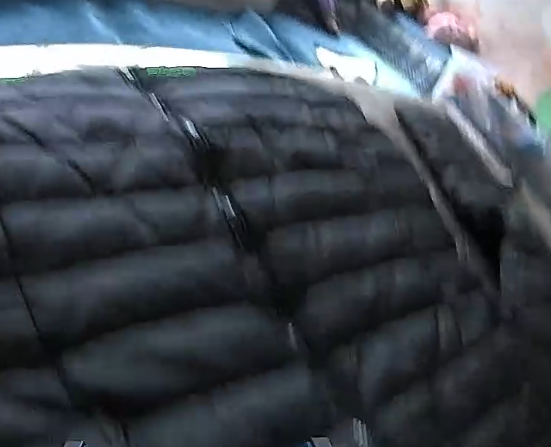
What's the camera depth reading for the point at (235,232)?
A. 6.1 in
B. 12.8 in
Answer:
B.
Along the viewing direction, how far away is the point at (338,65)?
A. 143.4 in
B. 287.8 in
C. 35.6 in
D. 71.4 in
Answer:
D.
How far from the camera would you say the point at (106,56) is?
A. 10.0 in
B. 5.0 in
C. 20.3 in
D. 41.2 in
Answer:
C.
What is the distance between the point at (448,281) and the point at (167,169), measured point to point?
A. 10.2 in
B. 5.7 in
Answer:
A.
